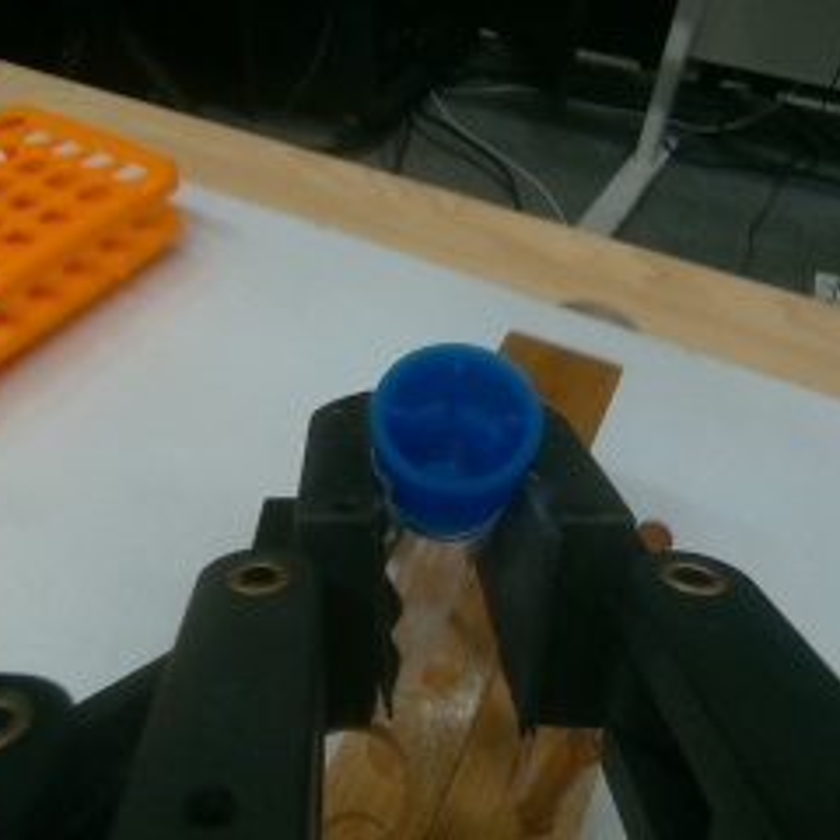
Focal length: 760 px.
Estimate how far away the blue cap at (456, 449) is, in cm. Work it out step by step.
True size ≈ 2.1 cm
Edge pixels: (456, 344), (456, 537)
Apparent size = 537 − 344 = 193 px
Depth = focal length × true size ÷ apparent size = 760 × 2.1 ÷ 193 = 8.3 cm
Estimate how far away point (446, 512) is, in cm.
8.2
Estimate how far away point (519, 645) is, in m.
0.083
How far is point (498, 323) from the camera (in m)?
0.360
